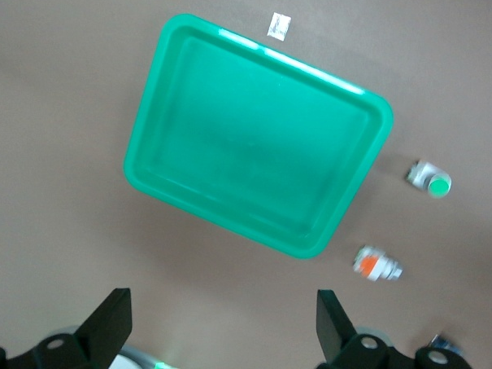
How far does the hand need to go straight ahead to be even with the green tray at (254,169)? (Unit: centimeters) 33.3
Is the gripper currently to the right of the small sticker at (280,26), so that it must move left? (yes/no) no
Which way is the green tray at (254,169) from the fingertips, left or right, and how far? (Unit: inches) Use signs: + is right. 1.0
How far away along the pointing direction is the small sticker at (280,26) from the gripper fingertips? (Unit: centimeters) 27.8
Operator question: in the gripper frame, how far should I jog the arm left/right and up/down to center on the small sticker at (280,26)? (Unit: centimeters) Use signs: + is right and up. (5.7, 24.0)
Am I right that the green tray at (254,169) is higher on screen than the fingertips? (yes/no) yes
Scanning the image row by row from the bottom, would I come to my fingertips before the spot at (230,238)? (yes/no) yes
